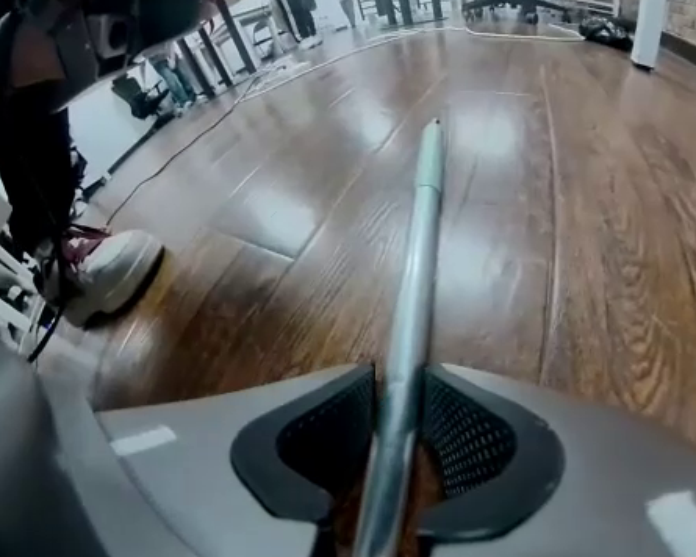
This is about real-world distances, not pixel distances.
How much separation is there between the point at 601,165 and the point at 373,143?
8.81 inches

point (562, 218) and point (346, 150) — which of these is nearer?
point (562, 218)

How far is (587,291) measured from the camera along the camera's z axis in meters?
0.088

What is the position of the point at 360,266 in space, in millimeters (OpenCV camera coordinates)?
(8, -8, 154)

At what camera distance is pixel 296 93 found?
48.9cm

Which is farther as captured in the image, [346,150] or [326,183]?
[346,150]

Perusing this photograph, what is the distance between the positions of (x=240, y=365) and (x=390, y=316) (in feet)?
0.335

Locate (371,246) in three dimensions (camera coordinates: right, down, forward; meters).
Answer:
(0.016, -0.022, 0.159)

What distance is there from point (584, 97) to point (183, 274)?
0.524 meters

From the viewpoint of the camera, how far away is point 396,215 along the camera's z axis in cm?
16.4

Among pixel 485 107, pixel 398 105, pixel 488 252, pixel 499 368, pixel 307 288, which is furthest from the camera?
pixel 398 105

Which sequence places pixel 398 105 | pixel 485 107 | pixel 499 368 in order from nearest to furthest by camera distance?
pixel 499 368, pixel 485 107, pixel 398 105

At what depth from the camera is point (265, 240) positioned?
8.12 inches

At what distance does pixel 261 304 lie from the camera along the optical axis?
0.559 ft

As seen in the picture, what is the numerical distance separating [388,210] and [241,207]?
0.174 metres

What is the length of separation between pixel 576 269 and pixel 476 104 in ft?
0.790

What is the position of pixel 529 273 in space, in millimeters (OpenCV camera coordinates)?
(100, -1, 108)

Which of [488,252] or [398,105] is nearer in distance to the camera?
[488,252]

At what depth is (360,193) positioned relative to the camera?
0.627ft

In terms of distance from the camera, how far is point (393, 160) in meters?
0.201

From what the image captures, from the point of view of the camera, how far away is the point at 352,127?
26.7cm

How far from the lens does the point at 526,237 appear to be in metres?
0.118

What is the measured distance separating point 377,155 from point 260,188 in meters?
0.140
